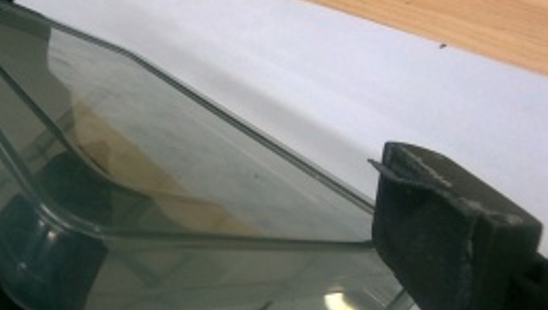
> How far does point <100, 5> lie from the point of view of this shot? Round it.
40 cm
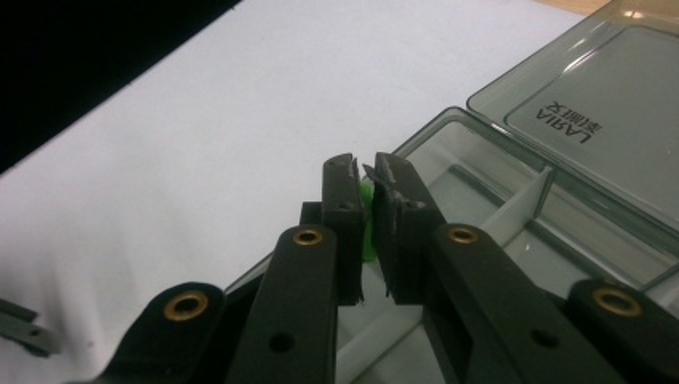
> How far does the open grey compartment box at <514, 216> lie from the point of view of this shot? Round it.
14 cm
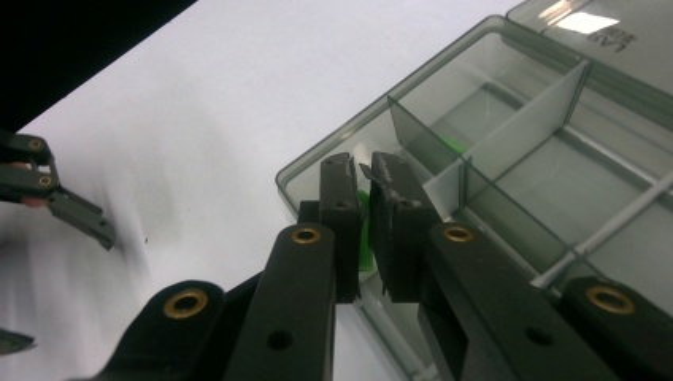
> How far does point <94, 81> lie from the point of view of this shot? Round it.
34 cm
